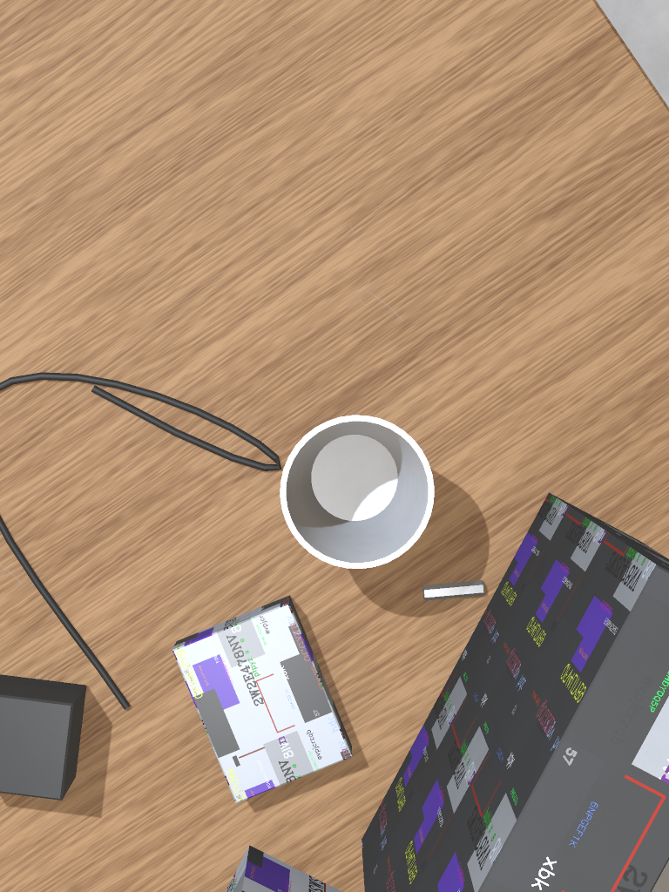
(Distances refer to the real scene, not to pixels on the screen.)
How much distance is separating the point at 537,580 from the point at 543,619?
0.068 meters

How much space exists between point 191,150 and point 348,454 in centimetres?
18.7

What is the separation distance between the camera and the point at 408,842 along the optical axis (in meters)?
0.830

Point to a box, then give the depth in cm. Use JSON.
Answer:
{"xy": [262, 699], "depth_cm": 93.6}

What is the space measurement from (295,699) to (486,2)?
15.40 inches

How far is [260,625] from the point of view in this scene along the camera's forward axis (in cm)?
93.4

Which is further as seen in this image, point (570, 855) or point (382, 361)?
point (382, 361)

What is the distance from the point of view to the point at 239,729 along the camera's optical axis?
93.7cm

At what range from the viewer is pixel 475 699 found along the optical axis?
0.854m

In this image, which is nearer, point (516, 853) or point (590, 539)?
point (516, 853)

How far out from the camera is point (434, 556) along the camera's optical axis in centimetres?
96.1

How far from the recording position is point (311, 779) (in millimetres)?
968

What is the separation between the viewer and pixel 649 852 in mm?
649

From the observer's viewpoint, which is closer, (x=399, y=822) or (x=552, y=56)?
(x=399, y=822)

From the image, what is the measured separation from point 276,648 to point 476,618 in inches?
4.49

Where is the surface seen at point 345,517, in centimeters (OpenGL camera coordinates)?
(0.6, -4.0, -95.6)

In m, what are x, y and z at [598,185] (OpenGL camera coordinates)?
(0.144, 0.142, -0.950)

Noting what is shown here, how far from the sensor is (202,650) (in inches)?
36.78
